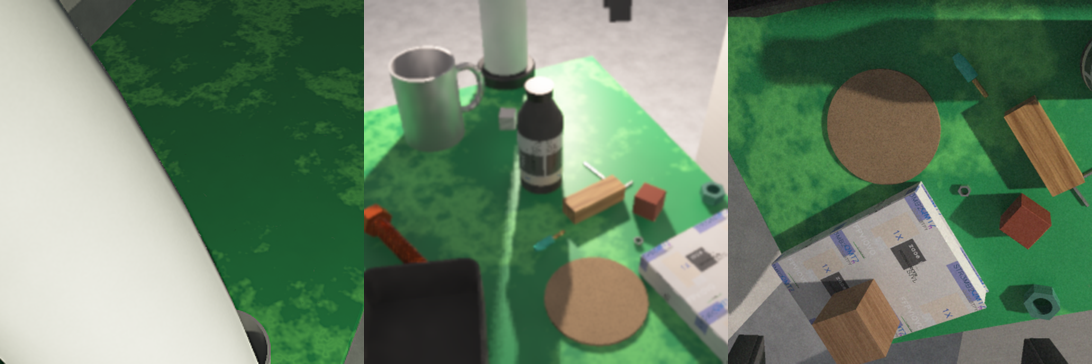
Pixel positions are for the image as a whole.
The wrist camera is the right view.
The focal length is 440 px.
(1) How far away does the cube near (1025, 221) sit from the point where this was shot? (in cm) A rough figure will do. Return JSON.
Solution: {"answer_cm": 36}
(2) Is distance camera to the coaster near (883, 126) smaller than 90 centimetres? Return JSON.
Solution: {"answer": true}
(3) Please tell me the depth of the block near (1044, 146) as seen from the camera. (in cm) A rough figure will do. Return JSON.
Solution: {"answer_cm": 35}
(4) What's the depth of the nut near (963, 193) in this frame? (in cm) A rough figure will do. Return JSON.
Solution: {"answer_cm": 39}
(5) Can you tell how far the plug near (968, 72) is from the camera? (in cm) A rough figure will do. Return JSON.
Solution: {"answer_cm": 35}
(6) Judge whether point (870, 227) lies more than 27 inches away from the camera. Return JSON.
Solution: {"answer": false}
